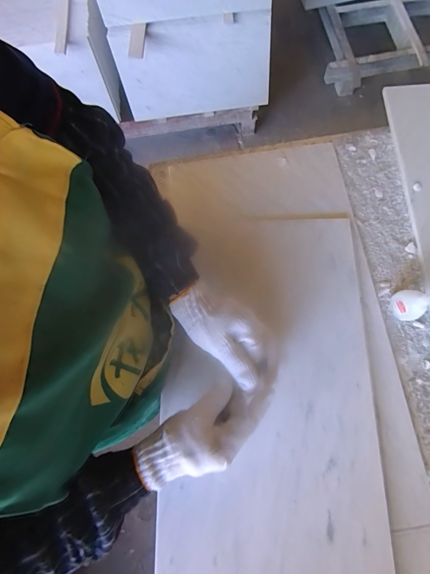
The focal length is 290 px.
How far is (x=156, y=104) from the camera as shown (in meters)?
1.258

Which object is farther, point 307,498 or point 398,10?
point 398,10

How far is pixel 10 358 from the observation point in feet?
0.597

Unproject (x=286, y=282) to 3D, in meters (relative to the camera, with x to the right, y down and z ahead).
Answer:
(0.118, -0.007, 0.458)

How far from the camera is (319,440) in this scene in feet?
1.279

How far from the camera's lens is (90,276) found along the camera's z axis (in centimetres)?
23.9

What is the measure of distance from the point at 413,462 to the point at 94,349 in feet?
1.442

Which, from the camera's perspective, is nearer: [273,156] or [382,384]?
[382,384]

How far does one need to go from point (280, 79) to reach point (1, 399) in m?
1.754

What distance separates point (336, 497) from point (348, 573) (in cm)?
8.1

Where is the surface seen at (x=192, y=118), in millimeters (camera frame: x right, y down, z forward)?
(-96, -765, 1333)

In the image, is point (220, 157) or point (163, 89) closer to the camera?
point (220, 157)

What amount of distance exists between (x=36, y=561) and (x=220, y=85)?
146.1 cm

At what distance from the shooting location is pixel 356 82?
4.452 ft

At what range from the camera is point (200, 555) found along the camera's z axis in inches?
14.54

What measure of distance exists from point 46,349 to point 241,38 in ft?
4.398

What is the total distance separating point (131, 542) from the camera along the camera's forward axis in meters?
1.099

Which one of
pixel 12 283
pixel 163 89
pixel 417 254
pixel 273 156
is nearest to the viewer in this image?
pixel 12 283

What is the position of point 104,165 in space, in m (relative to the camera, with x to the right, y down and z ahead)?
(-0.108, -0.121, 0.297)

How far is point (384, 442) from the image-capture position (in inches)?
15.13

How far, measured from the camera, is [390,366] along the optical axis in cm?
41.4

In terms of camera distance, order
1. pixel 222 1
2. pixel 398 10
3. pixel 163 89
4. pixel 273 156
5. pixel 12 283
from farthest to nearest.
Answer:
pixel 398 10 → pixel 163 89 → pixel 222 1 → pixel 273 156 → pixel 12 283

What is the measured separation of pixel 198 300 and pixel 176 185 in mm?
273
